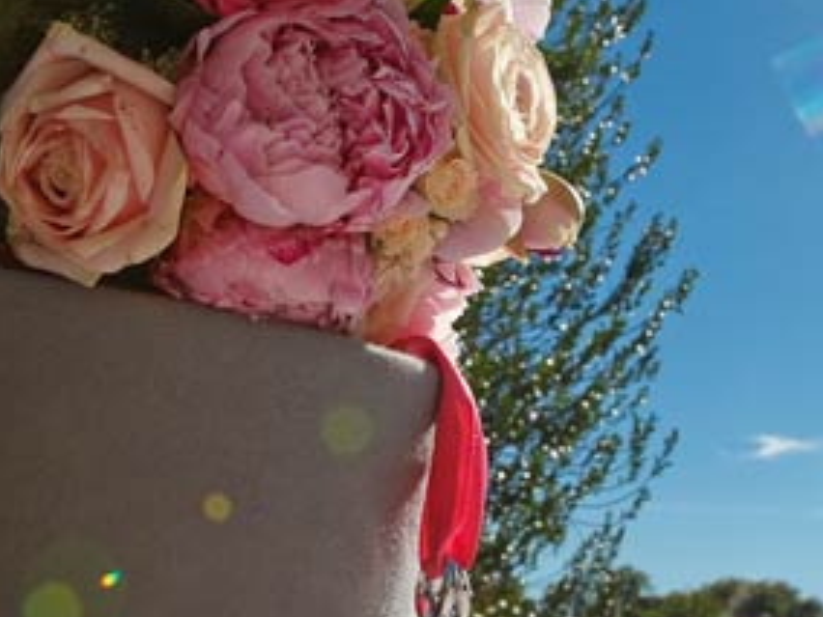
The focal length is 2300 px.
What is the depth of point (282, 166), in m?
0.661
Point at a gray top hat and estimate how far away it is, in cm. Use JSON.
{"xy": [105, 595], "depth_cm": 63.7}
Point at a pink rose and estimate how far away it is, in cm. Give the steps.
Position in the image: (311, 111)
Edge pixels: (172, 120), (450, 105)
Size in pixels = √((450 − 172)² + (120 − 105)²) = 278 px
True size ≈ 8.1 cm
Depth = focal length × true size ÷ size in pixels = 2300 × 8.1 ÷ 278 = 67.0 cm
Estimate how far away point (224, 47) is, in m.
0.666
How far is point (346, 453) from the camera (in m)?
0.660
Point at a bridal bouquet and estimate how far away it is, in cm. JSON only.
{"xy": [207, 70], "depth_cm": 66.6}
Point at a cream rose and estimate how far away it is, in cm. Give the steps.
Position in the image: (88, 160)
Edge pixels: (76, 30), (97, 279)
Size in pixels = √((97 − 76)² + (279 − 30)²) = 250 px
True size ≈ 7.1 cm
Depth = focal length × true size ÷ size in pixels = 2300 × 7.1 ÷ 250 = 65.3 cm
